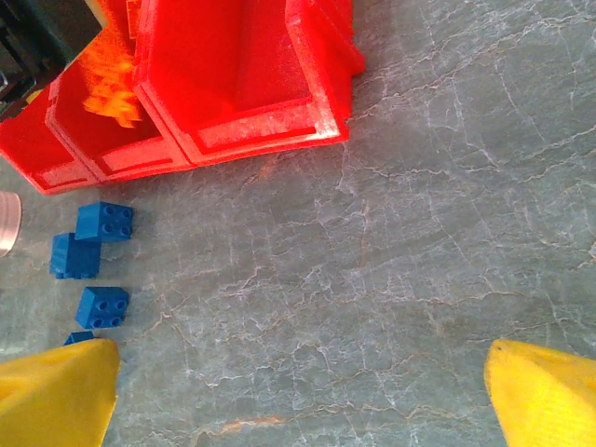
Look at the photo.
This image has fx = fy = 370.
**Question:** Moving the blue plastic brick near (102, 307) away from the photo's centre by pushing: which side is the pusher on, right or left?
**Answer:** right

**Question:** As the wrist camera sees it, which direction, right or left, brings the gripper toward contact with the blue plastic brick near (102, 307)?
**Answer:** left

